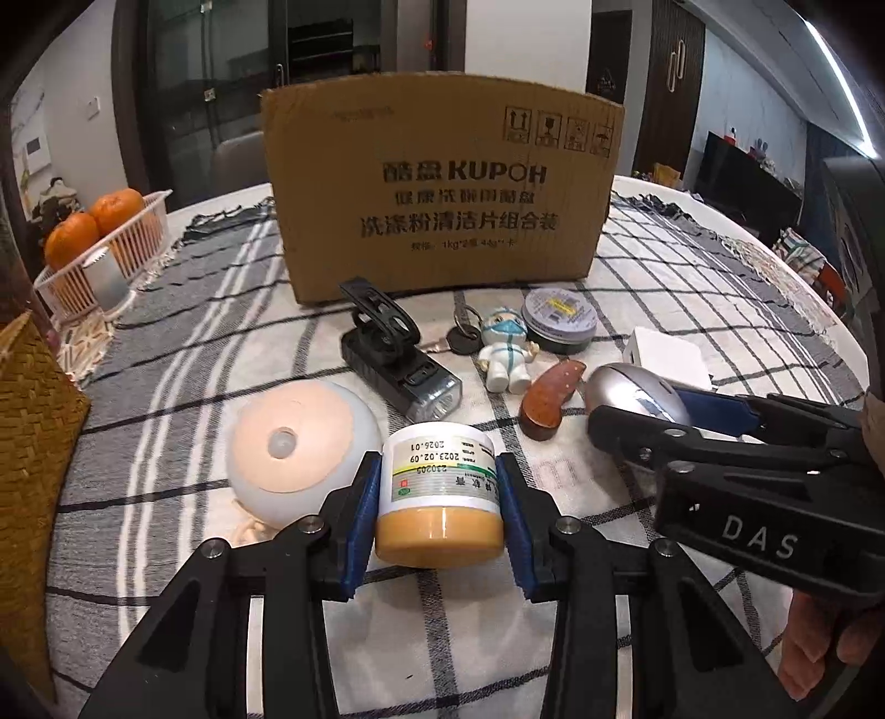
Give the doll keychain's coordinates in the camera frame, in millimeters, with axes x right, y down, z forward.
Answer: [36, -11, 175]
so where's the orange lid relative to the camera? x, y, z please, in millimeters, axes x right, y down, z forward.
Answer: [0, 42, 83]
